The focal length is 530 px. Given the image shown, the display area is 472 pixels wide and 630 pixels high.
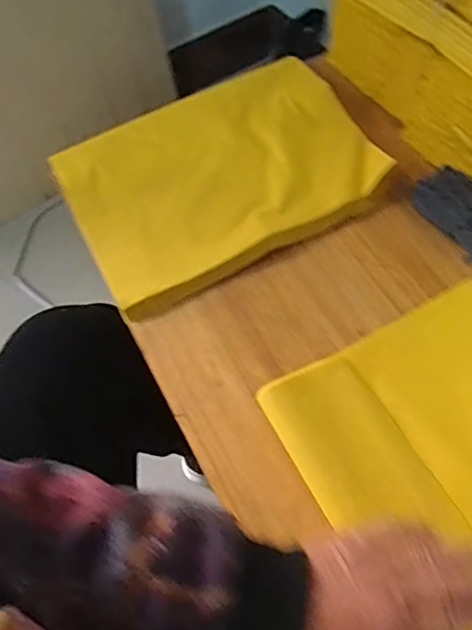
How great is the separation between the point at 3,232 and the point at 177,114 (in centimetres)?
69.6

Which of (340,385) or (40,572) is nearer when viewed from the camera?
(40,572)

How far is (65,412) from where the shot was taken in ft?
1.864

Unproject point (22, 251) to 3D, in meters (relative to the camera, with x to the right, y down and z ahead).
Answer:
(-0.432, -0.127, 1.111)

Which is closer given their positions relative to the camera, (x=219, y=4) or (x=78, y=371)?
(x=78, y=371)

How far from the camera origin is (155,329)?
0.475 meters

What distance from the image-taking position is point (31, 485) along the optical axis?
0.967 feet

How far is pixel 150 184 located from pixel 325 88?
20.7cm

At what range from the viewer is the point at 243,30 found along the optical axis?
115.9 cm

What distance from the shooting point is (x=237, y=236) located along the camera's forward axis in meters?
0.506

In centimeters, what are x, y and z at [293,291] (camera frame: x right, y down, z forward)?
(5.2, -2.1, 48.3)

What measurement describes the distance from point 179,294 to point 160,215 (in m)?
0.085

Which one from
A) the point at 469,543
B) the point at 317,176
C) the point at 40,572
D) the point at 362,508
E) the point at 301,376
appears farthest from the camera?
the point at 317,176

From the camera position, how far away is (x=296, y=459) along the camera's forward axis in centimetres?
40.5

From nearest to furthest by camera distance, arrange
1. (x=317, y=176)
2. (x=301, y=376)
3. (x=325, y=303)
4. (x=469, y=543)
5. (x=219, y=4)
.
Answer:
(x=469, y=543), (x=301, y=376), (x=325, y=303), (x=317, y=176), (x=219, y=4)

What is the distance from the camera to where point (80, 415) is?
0.577m

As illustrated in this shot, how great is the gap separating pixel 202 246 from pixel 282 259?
0.076 m

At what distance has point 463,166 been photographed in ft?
1.686

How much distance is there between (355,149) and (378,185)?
49mm

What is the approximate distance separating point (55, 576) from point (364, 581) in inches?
6.86

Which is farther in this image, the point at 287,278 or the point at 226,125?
the point at 226,125

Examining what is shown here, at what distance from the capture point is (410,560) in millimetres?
311

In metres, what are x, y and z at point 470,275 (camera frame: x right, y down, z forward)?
(0.209, -0.034, 0.467)
